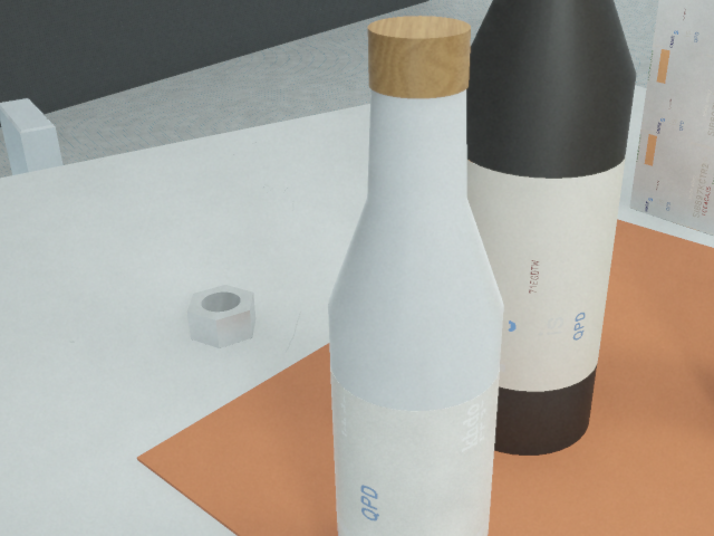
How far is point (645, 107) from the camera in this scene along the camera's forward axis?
649 millimetres

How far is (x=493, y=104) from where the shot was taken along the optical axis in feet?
1.146

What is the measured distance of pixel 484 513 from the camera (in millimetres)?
313

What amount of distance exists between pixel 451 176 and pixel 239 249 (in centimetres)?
40.3

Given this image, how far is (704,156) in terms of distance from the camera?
0.626 metres

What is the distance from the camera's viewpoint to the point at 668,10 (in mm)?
609

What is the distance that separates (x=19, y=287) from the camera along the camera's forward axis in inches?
23.40

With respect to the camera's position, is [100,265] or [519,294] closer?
[519,294]

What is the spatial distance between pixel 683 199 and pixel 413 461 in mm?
453

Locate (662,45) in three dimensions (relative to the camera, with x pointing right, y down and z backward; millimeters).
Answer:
(227, -166, -622)

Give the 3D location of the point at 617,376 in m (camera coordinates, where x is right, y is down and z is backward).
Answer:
(0.150, 0.063, -0.481)

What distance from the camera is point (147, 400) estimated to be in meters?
0.475

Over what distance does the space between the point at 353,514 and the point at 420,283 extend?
0.331 feet

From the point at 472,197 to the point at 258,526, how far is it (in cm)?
17.9

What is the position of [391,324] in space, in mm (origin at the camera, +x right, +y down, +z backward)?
(11, 18, -262)

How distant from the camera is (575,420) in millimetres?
422

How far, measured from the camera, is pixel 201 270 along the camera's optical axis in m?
0.610

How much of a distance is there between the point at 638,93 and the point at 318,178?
43.9 centimetres

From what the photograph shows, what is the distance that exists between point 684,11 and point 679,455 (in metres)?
0.339
